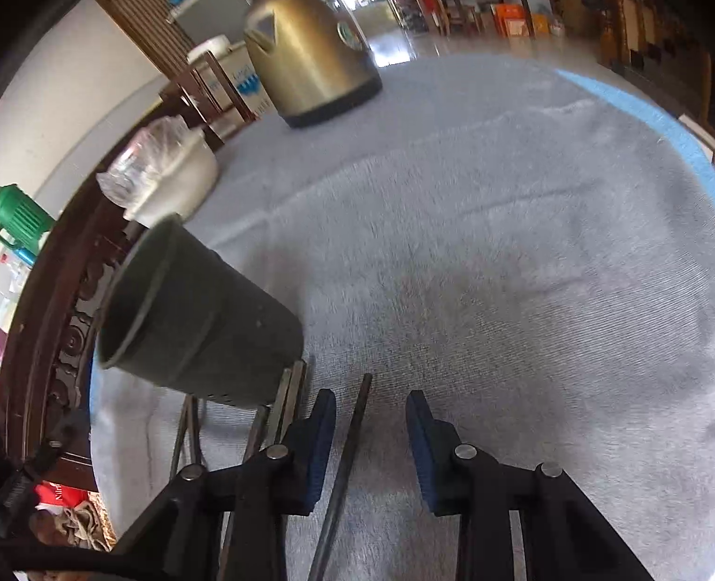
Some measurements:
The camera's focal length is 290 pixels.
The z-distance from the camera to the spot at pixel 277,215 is 255 mm.
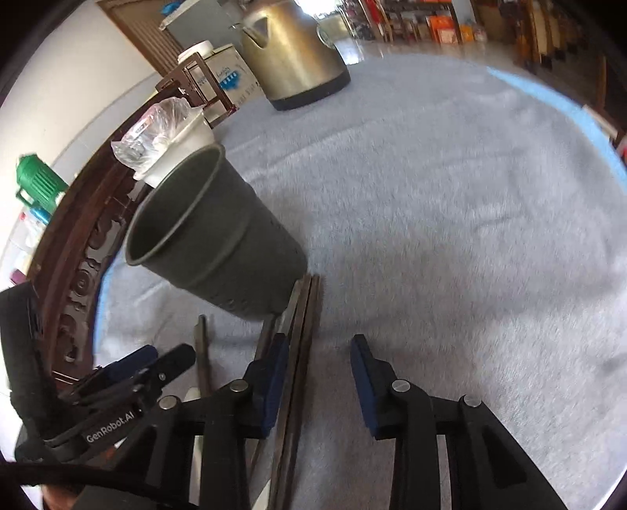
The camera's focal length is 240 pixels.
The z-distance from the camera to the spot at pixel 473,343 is 107 mm.
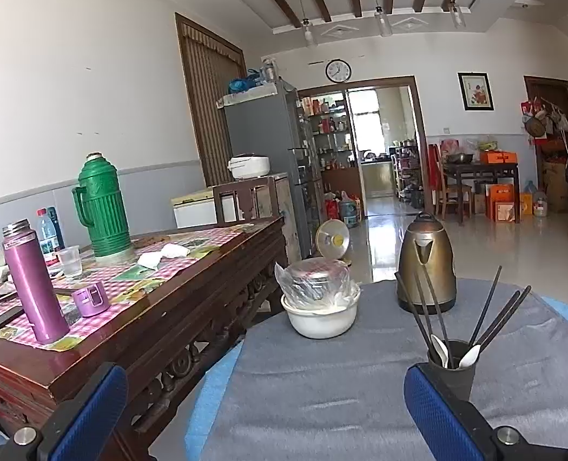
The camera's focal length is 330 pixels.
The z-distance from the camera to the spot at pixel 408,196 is 4933 mm.
